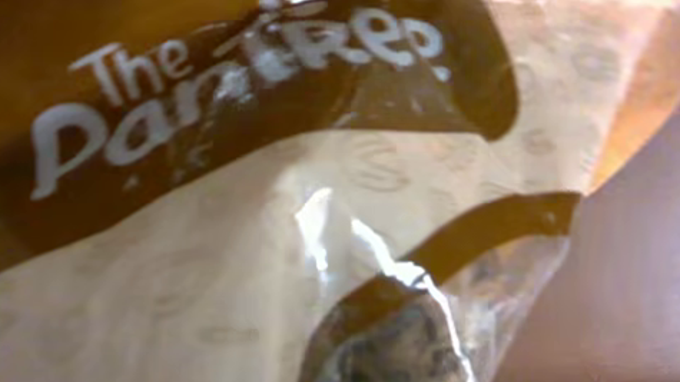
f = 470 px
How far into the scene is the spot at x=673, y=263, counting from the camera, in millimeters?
162 millimeters.
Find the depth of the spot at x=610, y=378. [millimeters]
172 millimeters.
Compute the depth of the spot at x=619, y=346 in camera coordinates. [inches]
6.6 inches.
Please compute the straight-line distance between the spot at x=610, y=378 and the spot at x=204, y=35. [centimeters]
17.7 centimeters.
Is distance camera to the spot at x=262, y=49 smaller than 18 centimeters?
Yes.
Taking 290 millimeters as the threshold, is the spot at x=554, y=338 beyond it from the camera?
No.
